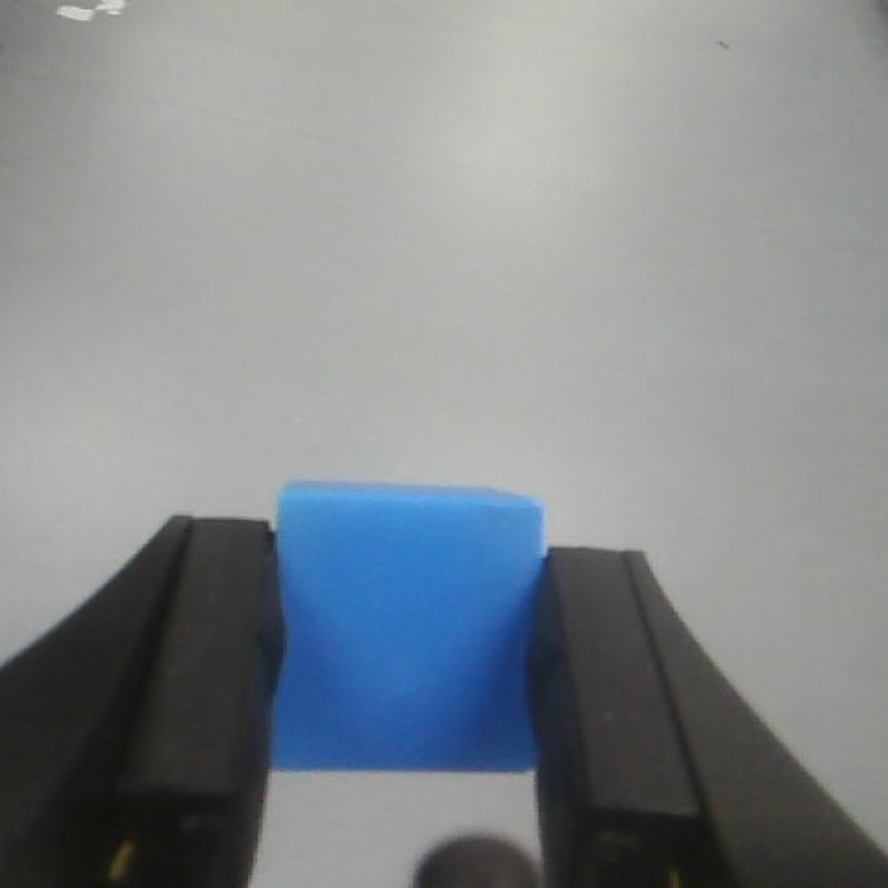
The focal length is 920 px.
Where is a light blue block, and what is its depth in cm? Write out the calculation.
Position in the image: (406, 581)
Endpoints: (406, 768), (411, 487)
Size in pixels = √((411 - 406)² + (768 - 487)²) = 281 px
Physical size ≈ 3.8 cm
Distance = focal length × physical size / size in pixels = 920 × 3.8 / 281 = 12.4 cm
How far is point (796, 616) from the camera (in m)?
1.225
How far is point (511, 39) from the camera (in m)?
2.142
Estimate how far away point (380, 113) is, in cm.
186.4
